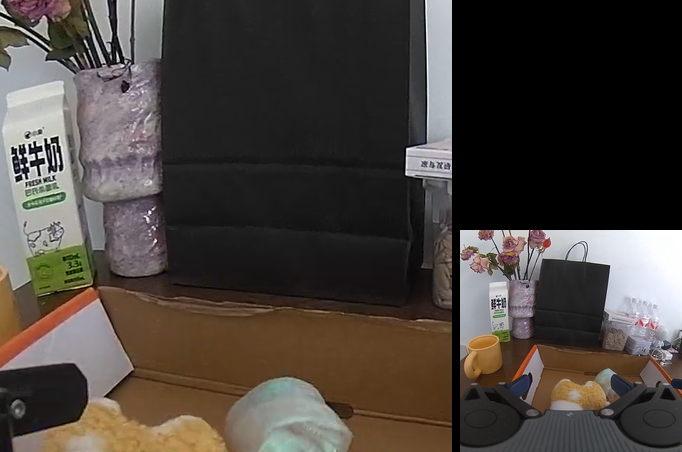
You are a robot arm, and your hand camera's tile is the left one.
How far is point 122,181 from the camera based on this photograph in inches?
21.78

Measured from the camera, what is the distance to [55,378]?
148mm

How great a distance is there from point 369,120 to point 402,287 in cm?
15.0

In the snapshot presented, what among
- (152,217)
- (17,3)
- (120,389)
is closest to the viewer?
(120,389)

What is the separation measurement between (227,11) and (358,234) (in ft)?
0.81

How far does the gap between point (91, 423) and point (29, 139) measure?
1.282 ft

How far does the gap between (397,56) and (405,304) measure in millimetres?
220

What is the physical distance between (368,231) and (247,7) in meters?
0.24

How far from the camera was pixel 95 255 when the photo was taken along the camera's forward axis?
663 millimetres

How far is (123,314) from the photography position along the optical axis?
36.8 centimetres

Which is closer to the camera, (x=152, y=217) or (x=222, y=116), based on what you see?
(x=222, y=116)

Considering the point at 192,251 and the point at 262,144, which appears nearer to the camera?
the point at 262,144

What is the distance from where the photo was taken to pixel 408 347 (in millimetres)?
273

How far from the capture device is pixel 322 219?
0.47 meters

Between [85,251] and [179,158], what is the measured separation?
154 mm

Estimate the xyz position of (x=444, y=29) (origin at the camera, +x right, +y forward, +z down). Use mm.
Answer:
(204, 475, -210)

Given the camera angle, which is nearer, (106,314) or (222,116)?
(106,314)

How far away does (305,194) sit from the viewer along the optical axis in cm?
47.0

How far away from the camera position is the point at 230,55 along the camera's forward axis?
480 mm

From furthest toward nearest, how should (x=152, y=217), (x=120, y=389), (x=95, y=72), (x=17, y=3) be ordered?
(x=152, y=217) → (x=95, y=72) → (x=17, y=3) → (x=120, y=389)

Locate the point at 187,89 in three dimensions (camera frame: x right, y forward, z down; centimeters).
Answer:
(-4.2, 50.8, -13.5)

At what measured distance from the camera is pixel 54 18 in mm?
490

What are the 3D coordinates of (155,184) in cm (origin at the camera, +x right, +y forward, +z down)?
(-7.6, 55.7, -4.5)
